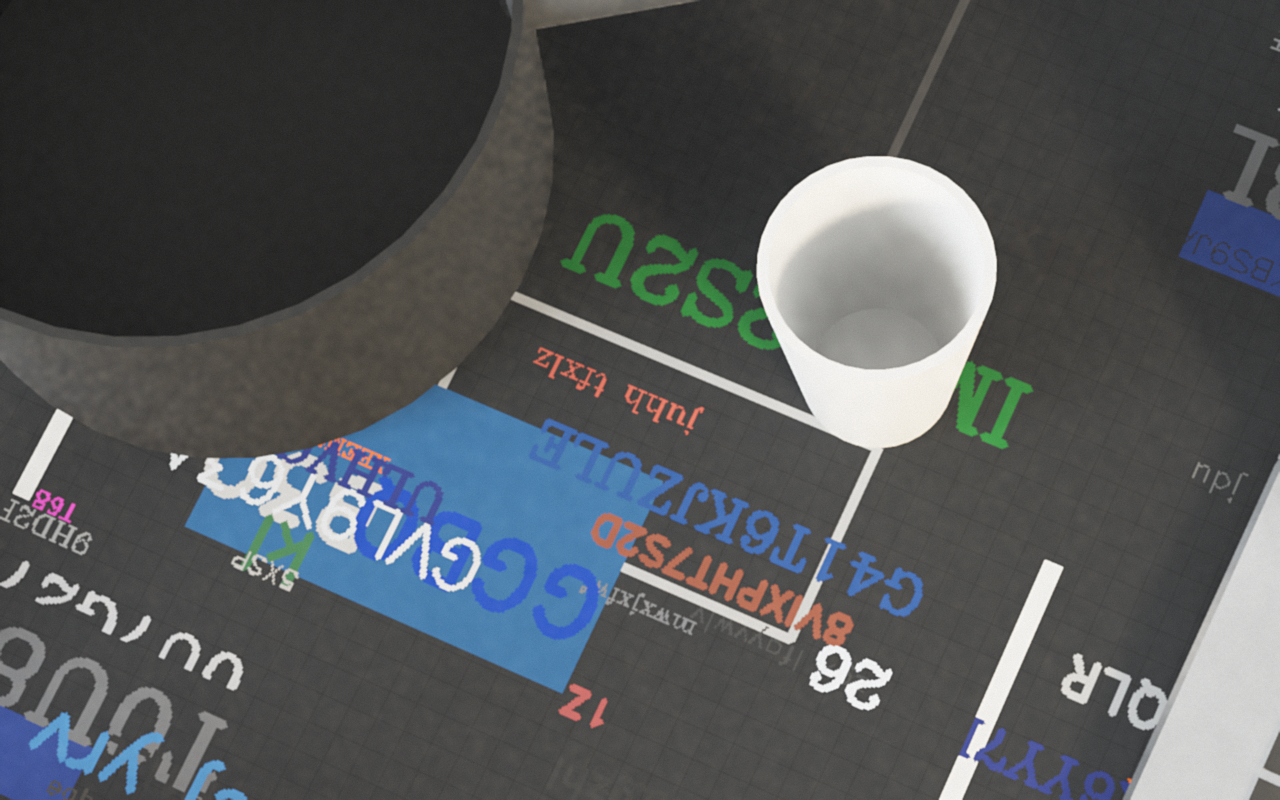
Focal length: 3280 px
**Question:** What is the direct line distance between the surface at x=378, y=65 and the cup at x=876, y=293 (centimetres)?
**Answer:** About 17.5 centimeters apart.

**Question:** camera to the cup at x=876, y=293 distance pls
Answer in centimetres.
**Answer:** Depth: 97.9 centimeters.

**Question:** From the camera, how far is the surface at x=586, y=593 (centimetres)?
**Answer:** Somewhere near 97.3 centimeters.

